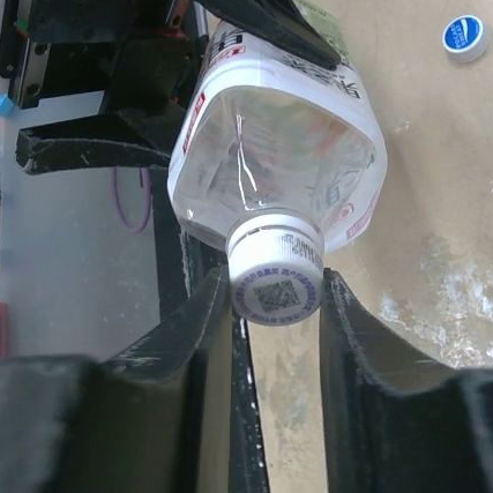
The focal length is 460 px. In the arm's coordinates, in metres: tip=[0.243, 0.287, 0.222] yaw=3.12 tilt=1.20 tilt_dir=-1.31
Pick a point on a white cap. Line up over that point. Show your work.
White cap: pixel (275, 249)
Spot straight below the gripper: (278, 279)
Gap right in the picture ≈ 0.011 m
Gap up in the picture ≈ 0.006 m
Picture right, in the arm's axes = (cos(yaw), sin(yaw)) = (cos(3.12), sin(3.12)) = (-1.000, 0.022)
Picture up, in the arm's axes = (-sin(yaw), cos(yaw)) = (-0.022, -1.000)
Move = gap right × picture right + gap up × picture up = 0.011 × (-1.000, 0.022) + 0.006 × (-0.022, -1.000) = (-0.011, -0.006) m
Goal = tip + move = (0.243, 0.287) + (-0.011, -0.006) = (0.232, 0.281) m
Distance to move = √((-0.011)² + (-0.006)²) = 0.013 m
Lined up before moving (within 0.02 m)? 0.013 < 0.02, so yes
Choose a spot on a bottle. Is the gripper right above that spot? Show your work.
Bottle: pixel (277, 171)
Spot straight below the gripper: (278, 279)
Gap right in the picture ≈ -0.001 m
Gap up in the picture ≈ 0.038 m
Picture right, in the arm's axes = (cos(yaw), sin(yaw)) = (cos(3.12), sin(3.12)) = (-1.000, 0.022)
Picture up, in the arm's axes = (-sin(yaw), cos(yaw)) = (-0.022, -1.000)
Move = gap right × picture right + gap up × picture up = -0.001 × (-1.000, 0.022) + 0.038 × (-0.022, -1.000) = (0.000, -0.038) m
Goal = tip + move = (0.243, 0.287) + (0.000, -0.038) = (0.243, 0.249) m
Distance to move = √(0.000² + (-0.038)²) = 0.038 m
Lined up (within 0.02 m)? 0.038 ≥ 0.02, so no
